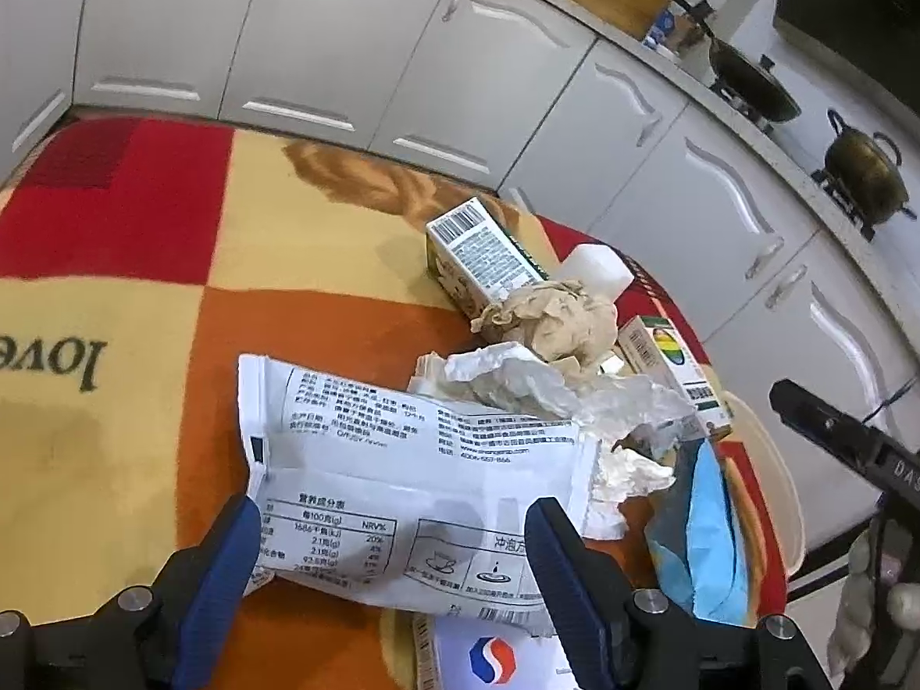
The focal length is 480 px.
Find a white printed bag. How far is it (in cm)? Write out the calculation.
Position in the image: (398, 457)
Opposite edges: (377, 606), (422, 397)
Size in the image = sqrt((422 - 377)**2 + (606 - 397)**2) = 214 px
Real size ~ 7.1 cm
Distance = focal length * real size / size in the image = 480 * 7.1 / 214 = 15.9 cm
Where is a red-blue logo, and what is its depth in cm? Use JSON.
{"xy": [499, 660], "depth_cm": 14.5}
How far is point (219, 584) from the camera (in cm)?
8.6
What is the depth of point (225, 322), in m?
0.211
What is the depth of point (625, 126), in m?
0.986
